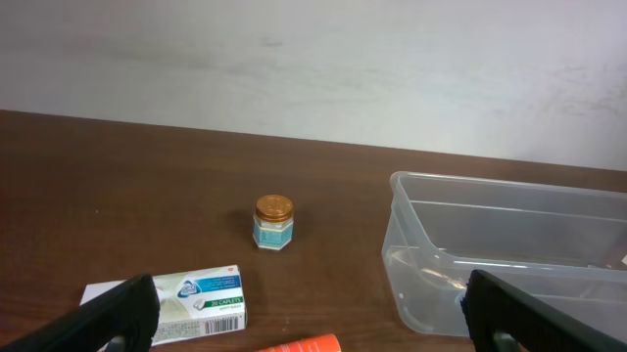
Input: Sweeping left in the camera image, does the gripper travel away from or toward the jar?
A. toward
B. away from
Output: A
Input: Which of right or left would make the claim 'the jar isn't on the gripper's ___' the truth, judging by the camera view?
A. right
B. left
Output: A
Input: To get the container located at (x=539, y=234) out of the picture by the longest sideways route, do I slide it left or right?
A. left
B. right
Output: A
Input: Sorting the image centre and the box located at (x=201, y=293) by x descending, which comes first, the object or the centre?
A. the centre
B. the object
Output: A
